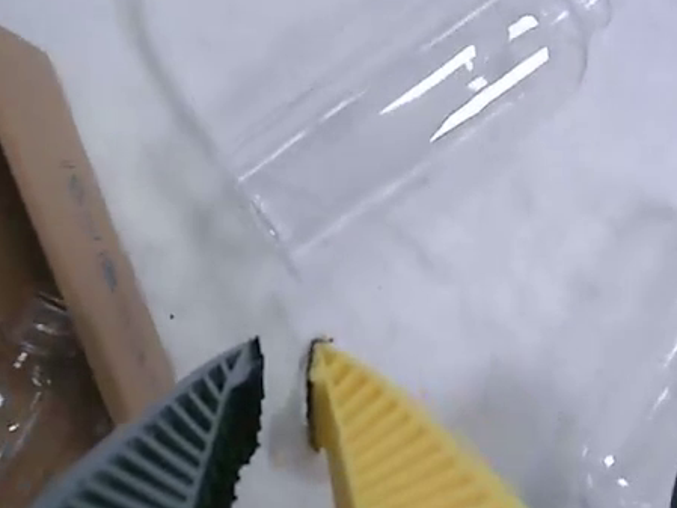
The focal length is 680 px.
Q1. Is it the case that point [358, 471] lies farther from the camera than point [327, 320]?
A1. no

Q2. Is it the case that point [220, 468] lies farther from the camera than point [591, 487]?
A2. no

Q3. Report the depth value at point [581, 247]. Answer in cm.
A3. 18.6

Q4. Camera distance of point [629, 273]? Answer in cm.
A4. 19.0

